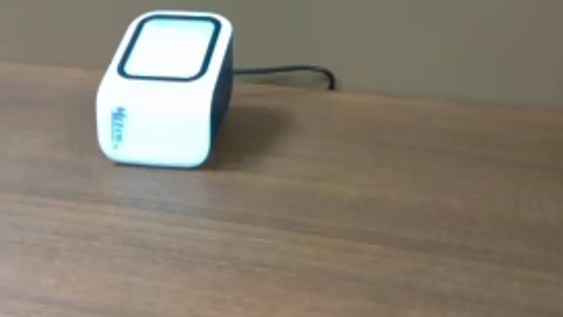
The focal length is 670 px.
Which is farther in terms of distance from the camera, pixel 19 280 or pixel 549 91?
pixel 549 91

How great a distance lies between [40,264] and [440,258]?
0.247 meters

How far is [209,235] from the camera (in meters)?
0.446

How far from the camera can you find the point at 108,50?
68.7 cm

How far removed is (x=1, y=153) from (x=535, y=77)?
18.19 inches

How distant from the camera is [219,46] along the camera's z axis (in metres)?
0.535

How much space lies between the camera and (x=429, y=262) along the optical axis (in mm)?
418

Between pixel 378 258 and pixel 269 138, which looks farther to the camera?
pixel 269 138

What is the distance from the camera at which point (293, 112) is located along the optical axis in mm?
602

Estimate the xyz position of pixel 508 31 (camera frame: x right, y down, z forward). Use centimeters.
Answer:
(20.1, -11.2, 57.7)

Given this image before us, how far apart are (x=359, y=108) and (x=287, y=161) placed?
0.115 metres

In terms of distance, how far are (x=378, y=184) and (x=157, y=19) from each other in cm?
23.3

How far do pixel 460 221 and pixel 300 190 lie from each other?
116 mm

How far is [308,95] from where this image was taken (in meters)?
0.632

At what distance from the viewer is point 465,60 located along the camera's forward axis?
1.969ft

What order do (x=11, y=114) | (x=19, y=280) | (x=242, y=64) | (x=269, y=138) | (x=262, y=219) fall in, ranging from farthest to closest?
(x=242, y=64)
(x=11, y=114)
(x=269, y=138)
(x=262, y=219)
(x=19, y=280)

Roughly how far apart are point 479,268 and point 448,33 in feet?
0.841

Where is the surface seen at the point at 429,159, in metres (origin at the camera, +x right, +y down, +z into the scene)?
(0.118, 0.000, 0.528)

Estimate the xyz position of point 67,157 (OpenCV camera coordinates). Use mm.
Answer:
(-169, -2, 538)

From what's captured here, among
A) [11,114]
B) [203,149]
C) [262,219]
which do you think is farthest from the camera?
[11,114]

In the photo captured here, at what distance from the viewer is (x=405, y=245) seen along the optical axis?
0.431 metres

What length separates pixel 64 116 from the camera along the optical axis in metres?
0.606

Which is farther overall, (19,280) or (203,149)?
(203,149)
